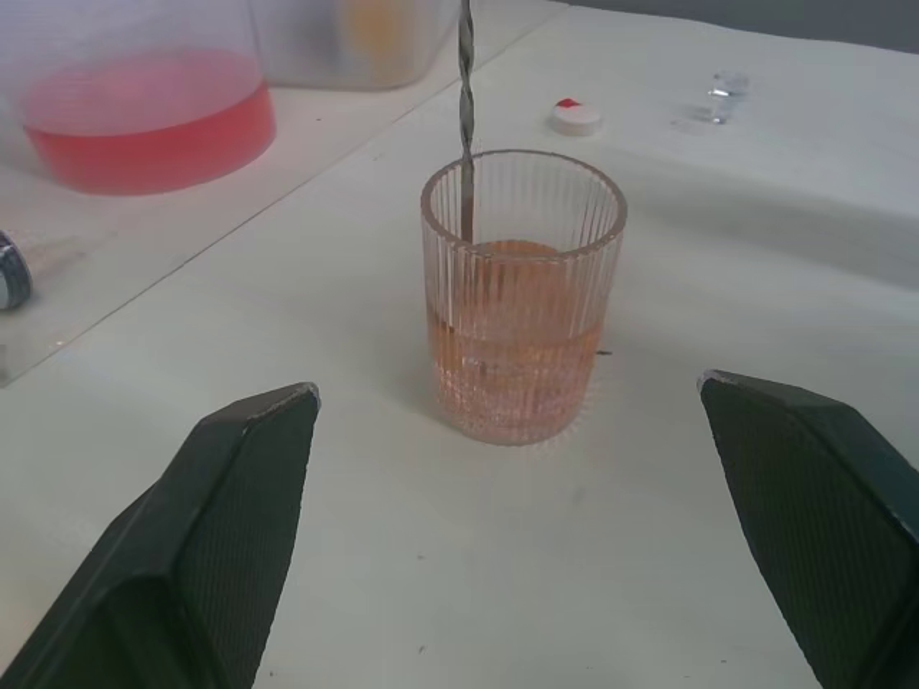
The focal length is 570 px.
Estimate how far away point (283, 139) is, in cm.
43.5
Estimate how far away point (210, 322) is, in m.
0.29
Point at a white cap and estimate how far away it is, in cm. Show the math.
Location: (572, 118)
Opposite edges: (553, 112), (600, 127)
Size in pixels = sqrt((600 - 553)**2 + (127 - 112)**2) = 49 px
Physical size ~ 3.7 cm
Distance = focal length * physical size / size in pixels = 570 * 3.7 / 49 = 43.0 cm
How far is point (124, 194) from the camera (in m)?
0.37
